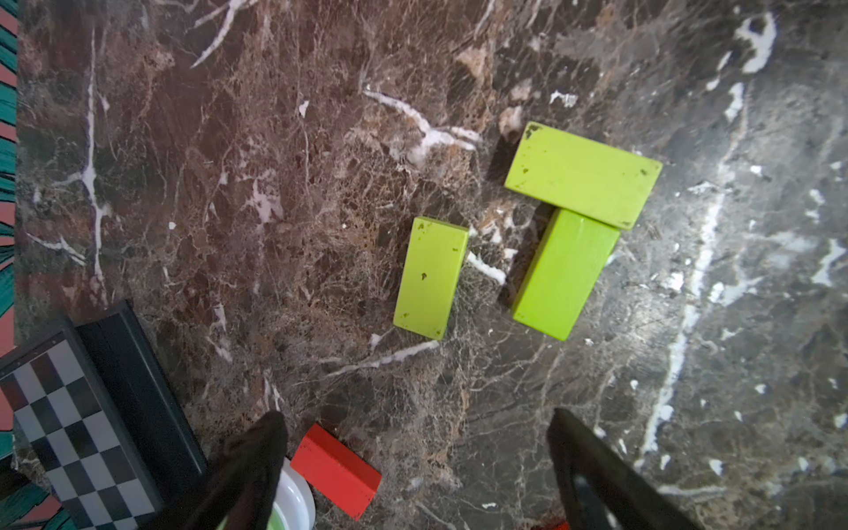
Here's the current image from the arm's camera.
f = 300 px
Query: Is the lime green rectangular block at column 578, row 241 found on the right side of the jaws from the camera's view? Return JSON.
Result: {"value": true}
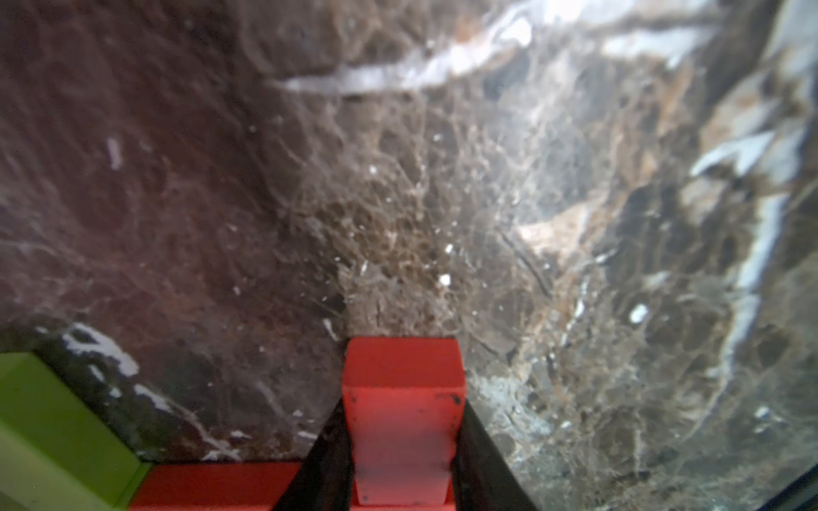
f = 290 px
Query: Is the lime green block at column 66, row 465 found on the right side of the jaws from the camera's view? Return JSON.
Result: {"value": false}
